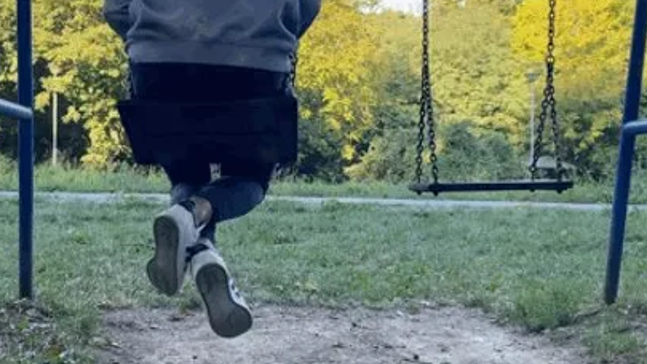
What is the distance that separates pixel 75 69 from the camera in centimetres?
1723

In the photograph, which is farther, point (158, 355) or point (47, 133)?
point (47, 133)

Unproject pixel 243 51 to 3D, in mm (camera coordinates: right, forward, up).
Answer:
(-266, 3258, 434)

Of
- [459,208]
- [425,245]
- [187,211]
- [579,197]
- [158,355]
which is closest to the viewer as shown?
[187,211]

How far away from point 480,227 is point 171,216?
7.50 meters

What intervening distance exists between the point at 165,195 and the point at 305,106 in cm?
430

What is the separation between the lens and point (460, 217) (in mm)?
11344

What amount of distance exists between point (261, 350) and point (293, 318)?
0.83 m

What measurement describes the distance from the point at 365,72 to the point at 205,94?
1361cm

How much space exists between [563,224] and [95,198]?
6.27m

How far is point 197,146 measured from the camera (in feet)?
10.8

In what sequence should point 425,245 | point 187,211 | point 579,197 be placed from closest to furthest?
point 187,211, point 425,245, point 579,197

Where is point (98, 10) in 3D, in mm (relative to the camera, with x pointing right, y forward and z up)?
(-4087, 17554, 3124)

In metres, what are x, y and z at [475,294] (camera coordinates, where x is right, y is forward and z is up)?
(0.90, 5.98, -0.67)

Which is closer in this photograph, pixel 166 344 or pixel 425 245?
pixel 166 344

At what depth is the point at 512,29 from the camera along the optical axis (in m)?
18.3

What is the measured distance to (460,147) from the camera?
1644 cm

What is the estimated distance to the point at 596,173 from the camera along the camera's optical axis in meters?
18.2

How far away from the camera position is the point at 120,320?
4786mm

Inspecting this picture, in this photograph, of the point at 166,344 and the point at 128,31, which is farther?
the point at 166,344

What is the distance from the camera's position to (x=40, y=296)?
5.01 meters

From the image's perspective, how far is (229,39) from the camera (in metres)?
3.24

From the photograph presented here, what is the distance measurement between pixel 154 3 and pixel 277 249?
4947 mm
